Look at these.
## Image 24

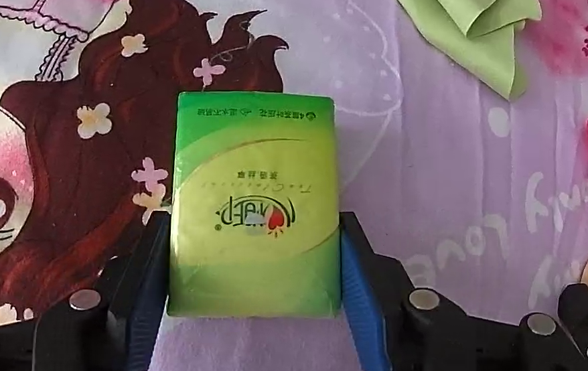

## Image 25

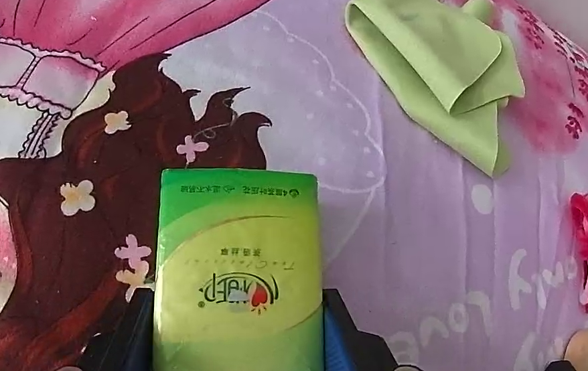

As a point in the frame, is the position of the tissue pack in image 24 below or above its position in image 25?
above

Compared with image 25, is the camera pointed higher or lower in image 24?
lower

